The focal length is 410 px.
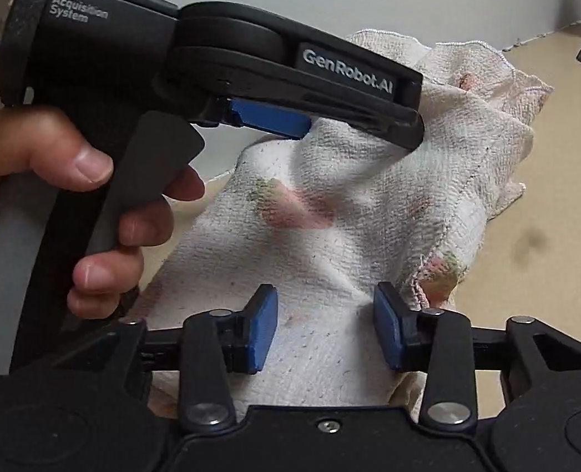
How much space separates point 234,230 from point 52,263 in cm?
8.0

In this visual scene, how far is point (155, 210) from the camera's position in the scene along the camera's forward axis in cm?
13.9

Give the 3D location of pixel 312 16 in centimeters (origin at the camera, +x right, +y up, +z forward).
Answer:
(1.4, 15.7, 26.8)

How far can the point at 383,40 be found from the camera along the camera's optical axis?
8.93 inches

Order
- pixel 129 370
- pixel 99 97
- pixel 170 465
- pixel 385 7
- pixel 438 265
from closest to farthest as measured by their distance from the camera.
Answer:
pixel 170 465 < pixel 129 370 < pixel 99 97 < pixel 438 265 < pixel 385 7

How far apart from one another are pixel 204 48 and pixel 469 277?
0.499 ft

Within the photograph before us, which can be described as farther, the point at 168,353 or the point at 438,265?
the point at 438,265

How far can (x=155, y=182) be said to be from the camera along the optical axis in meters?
0.135

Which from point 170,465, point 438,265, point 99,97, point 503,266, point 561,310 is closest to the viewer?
point 170,465

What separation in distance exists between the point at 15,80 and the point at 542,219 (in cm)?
23.3

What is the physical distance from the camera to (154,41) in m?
0.089

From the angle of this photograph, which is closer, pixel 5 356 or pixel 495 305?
pixel 5 356

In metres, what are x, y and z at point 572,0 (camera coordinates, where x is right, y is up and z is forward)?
(0.364, 0.299, 0.377)

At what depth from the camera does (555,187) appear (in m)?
0.204

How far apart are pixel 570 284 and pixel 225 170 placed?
0.788ft

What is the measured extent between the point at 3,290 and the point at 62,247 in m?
0.027

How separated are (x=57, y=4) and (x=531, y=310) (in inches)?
7.83

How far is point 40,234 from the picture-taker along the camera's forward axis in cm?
11.2

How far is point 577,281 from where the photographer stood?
0.514 feet

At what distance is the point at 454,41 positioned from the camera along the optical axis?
0.335 m

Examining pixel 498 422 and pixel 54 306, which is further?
pixel 54 306

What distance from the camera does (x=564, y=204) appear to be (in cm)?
19.3

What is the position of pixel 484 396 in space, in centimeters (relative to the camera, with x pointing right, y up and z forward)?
(7.1, -6.2, 13.5)
